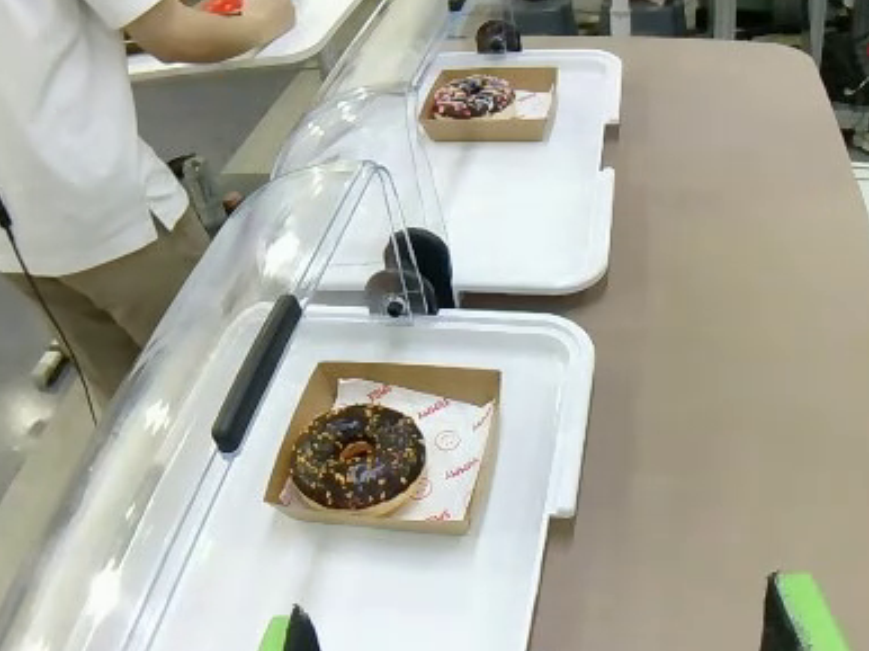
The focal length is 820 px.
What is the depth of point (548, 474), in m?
0.544
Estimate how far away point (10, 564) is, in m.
1.627
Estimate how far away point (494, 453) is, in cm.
56.0
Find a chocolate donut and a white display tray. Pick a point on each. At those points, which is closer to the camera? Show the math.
Chocolate donut: at (359, 462), depth ≈ 54.5 cm
White display tray: at (422, 616), depth ≈ 48.0 cm
Comparison: 48.0 < 54.5
Closer to the camera: white display tray
